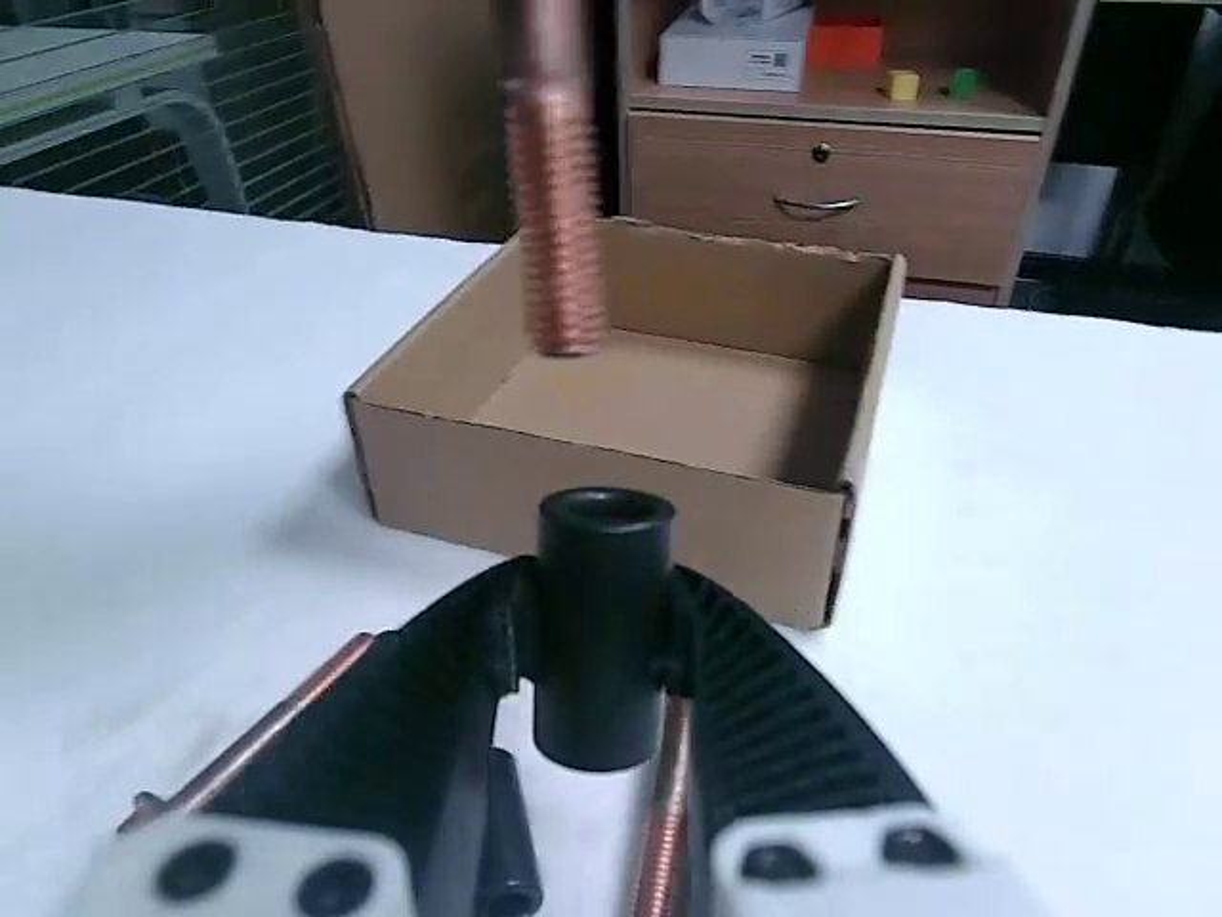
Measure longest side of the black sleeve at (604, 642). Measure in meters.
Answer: 0.043
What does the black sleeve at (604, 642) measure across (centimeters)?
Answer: 1.8
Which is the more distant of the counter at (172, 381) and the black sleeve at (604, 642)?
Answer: counter
